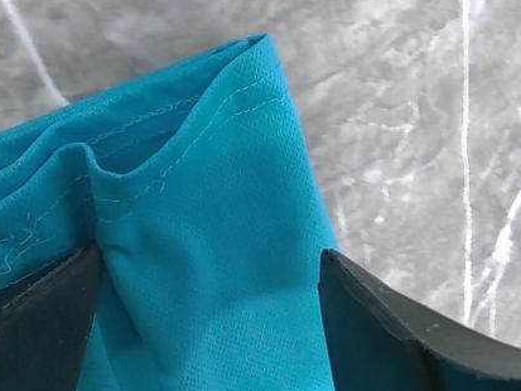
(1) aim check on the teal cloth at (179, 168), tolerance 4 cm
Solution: Yes
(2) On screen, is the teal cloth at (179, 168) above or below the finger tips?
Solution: Above
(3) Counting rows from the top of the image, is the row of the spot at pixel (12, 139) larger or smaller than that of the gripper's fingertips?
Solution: Smaller
